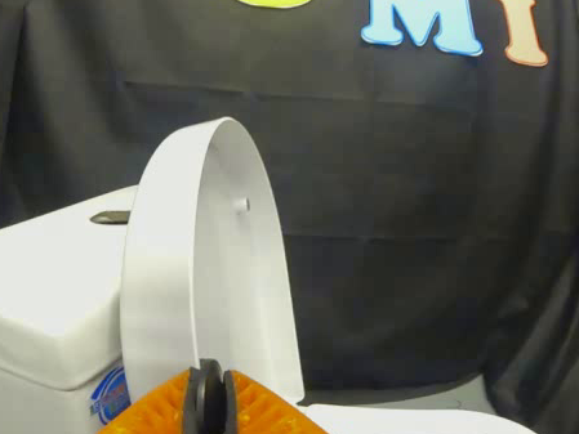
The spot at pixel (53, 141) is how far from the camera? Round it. 34 inches
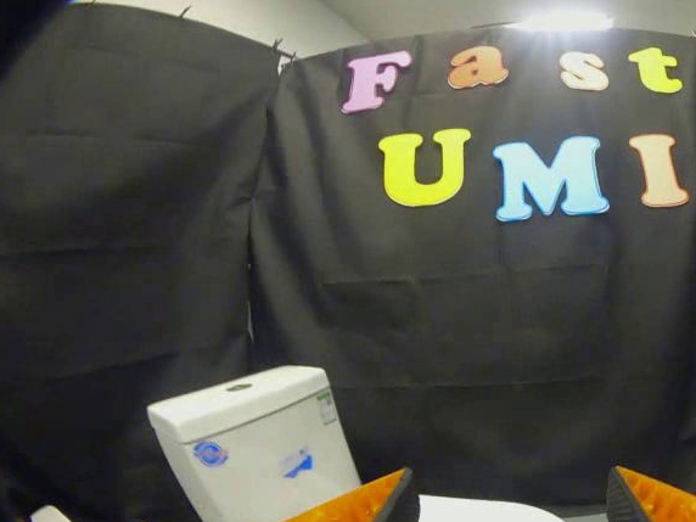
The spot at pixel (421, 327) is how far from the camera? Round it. 48 inches
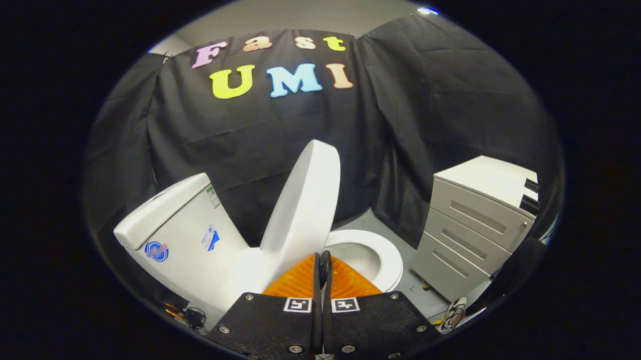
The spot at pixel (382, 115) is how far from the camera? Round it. 43 inches
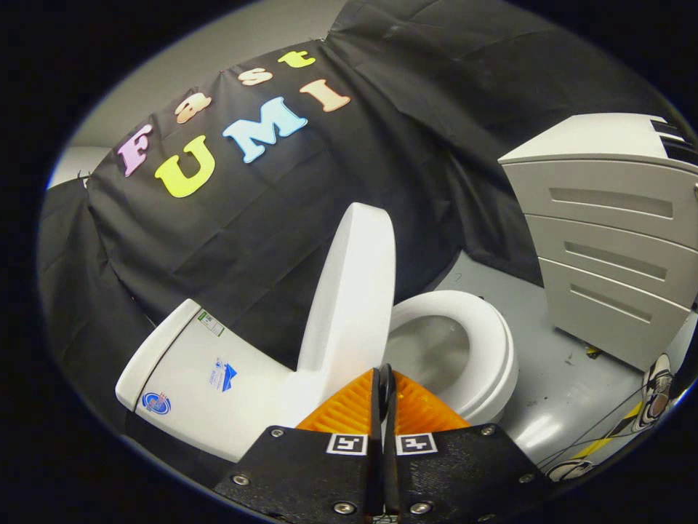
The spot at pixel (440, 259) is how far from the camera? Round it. 45 inches
